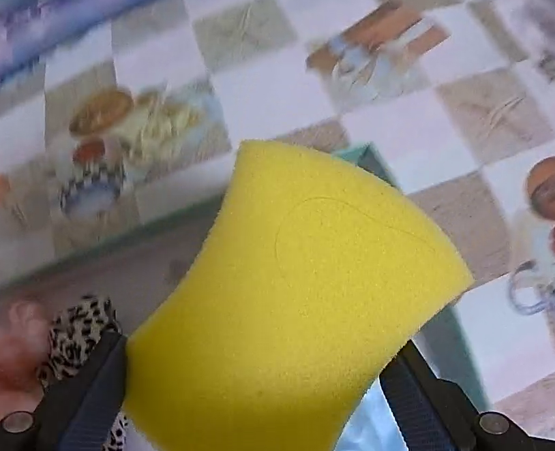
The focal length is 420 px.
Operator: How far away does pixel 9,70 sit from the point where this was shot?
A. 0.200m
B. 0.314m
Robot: B
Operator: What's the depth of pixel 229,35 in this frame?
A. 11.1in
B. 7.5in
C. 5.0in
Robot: A
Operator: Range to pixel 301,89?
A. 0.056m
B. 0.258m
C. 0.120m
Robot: B
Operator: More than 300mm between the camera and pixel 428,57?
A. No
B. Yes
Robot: A
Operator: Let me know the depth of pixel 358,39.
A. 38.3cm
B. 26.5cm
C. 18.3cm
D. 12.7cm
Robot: B
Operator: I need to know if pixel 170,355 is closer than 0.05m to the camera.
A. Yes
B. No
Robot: B
